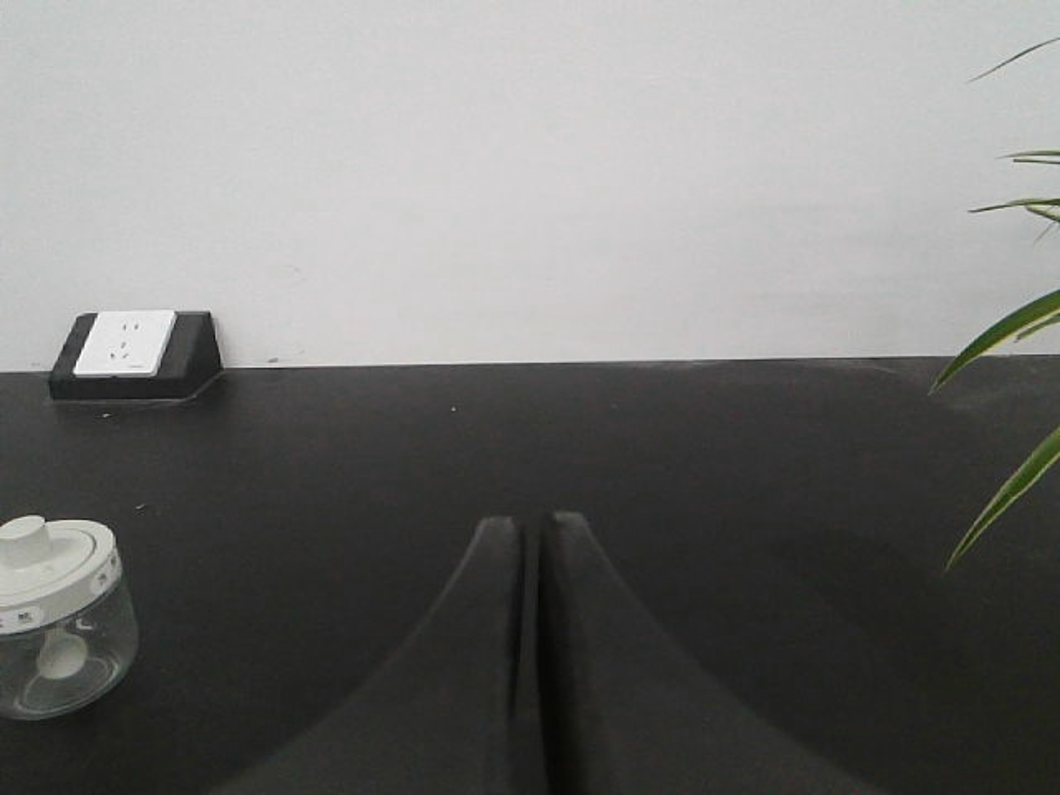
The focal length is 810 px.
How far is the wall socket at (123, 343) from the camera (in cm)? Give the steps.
Real span ≈ 8.7 cm
Edges: (85, 343), (166, 343)
Apparent span = 166 - 85 = 81 px
Distance from the camera = focal length · real span / apparent span = 810 · 8.7 / 81 = 87.0 cm
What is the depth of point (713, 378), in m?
0.86
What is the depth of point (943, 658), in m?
0.46
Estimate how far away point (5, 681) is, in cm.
41.9
